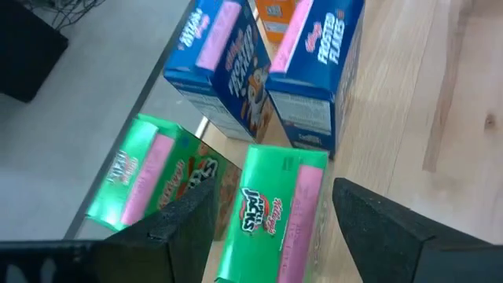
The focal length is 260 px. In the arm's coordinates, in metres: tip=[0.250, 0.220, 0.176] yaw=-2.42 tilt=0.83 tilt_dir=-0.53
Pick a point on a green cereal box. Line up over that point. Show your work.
Green cereal box: at (165, 161)
Spot straight below the gripper: (284, 195)
Error right in the picture: about -0.069 m
Error up in the picture: about 0.025 m
Picture right, in the arm's axes = (cos(yaw), sin(yaw)) = (cos(-2.42), sin(-2.42)) = (-0.751, -0.661)
Picture up, in the arm's axes = (-sin(yaw), cos(yaw)) = (0.661, -0.751)
Move = error right * picture right + error up * picture up = -0.069 * (-0.751, -0.661) + 0.025 * (0.661, -0.751) = (0.068, 0.027) m
Goal = tip + move = (0.250, 0.220) + (0.068, 0.027) = (0.318, 0.247) m
Distance to move = sqrt(0.068^2 + 0.027^2) = 0.073 m
Lined up to begin with (within 0.02 m)? 0.073 >= 0.02, so no
